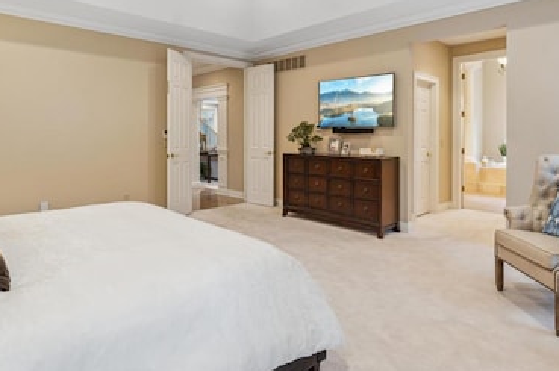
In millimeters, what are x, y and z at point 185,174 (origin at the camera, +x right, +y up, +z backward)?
(-1392, 187, -5379)

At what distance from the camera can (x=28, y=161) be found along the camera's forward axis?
163 inches

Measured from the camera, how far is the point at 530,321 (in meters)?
2.59

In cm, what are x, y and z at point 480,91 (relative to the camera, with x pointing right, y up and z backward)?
(426, 205, -789)

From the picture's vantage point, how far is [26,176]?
4.14 m

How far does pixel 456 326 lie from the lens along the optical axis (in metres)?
2.52

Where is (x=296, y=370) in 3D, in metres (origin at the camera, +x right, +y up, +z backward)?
(0.07, -0.85, -1.86)

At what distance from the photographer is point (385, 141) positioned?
5.01m

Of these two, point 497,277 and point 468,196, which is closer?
point 497,277

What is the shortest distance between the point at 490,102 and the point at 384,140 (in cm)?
437

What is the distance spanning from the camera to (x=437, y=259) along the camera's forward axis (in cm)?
379

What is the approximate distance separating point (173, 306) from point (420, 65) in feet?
15.9

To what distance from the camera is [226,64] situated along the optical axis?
5993 millimetres

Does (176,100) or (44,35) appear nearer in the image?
(44,35)

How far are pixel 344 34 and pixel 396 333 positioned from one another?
4.09 metres

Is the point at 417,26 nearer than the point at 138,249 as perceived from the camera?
No

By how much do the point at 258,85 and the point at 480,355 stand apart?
5.02 meters

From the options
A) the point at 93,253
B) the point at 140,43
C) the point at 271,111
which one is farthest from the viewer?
the point at 271,111

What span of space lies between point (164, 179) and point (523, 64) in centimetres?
460

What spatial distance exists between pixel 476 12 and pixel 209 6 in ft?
10.8

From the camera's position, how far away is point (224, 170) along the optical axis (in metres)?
7.49

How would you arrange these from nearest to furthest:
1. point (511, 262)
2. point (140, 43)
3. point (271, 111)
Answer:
point (511, 262) → point (140, 43) → point (271, 111)

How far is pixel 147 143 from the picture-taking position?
5.12 meters
